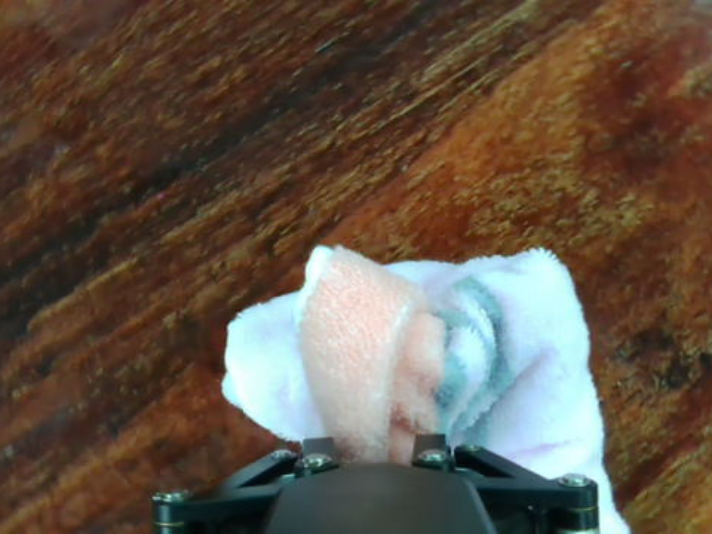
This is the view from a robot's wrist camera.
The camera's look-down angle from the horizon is 86°.
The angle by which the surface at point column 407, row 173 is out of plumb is 90°.
